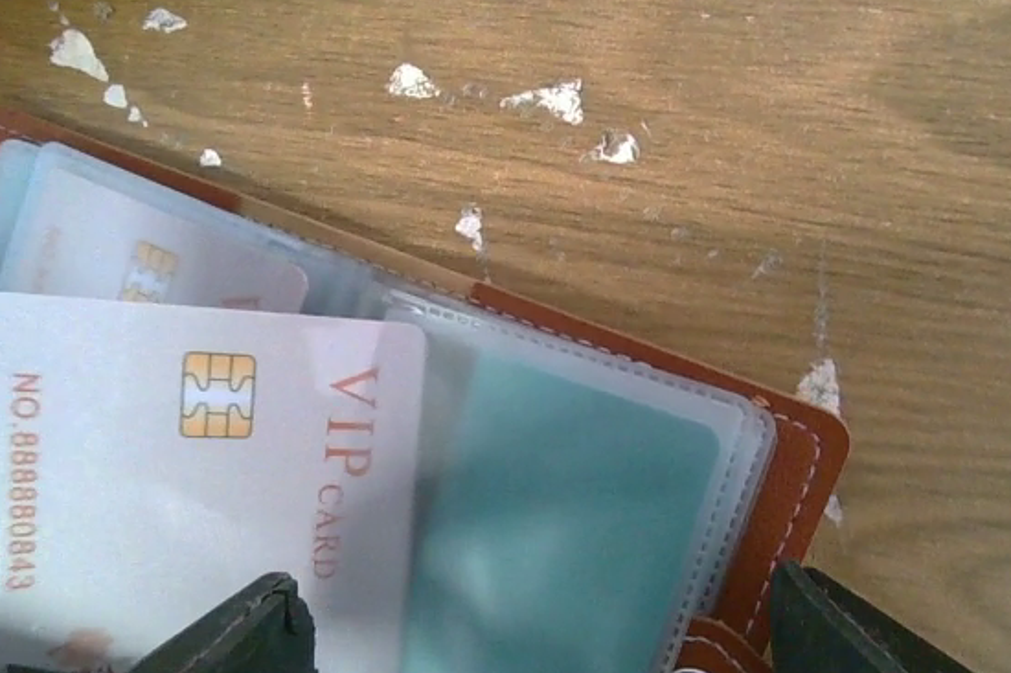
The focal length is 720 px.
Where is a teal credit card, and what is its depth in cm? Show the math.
Position in the image: (565, 491)
Opposite edges: (414, 572), (673, 629)
Size in the image = sqrt((673 - 414)^2 + (629 - 572)^2) = 265 px
Real size: about 3.5 cm
Depth = focal length * real size / size in the image = 720 * 3.5 / 265 = 9.5 cm
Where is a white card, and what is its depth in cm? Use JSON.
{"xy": [164, 455], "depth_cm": 9.2}
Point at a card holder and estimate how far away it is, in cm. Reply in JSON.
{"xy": [725, 642], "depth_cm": 9.3}
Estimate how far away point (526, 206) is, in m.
0.112
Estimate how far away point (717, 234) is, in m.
0.105
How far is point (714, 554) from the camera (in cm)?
9.3
